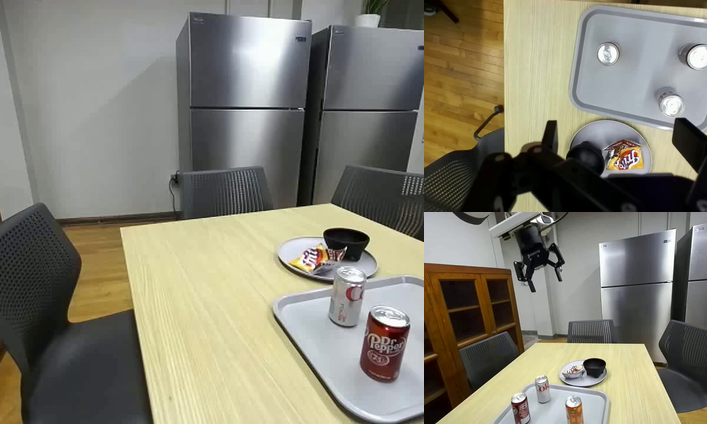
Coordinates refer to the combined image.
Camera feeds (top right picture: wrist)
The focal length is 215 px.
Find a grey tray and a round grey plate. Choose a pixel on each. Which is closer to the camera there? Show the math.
Grey tray: pixel (637, 76), depth ≈ 61.2 cm
Round grey plate: pixel (602, 129), depth ≈ 68.2 cm
Comparison: 61.2 < 68.2
Closer to the camera: grey tray
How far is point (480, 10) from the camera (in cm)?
144.1
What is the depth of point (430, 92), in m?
1.74
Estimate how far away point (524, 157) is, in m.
0.12
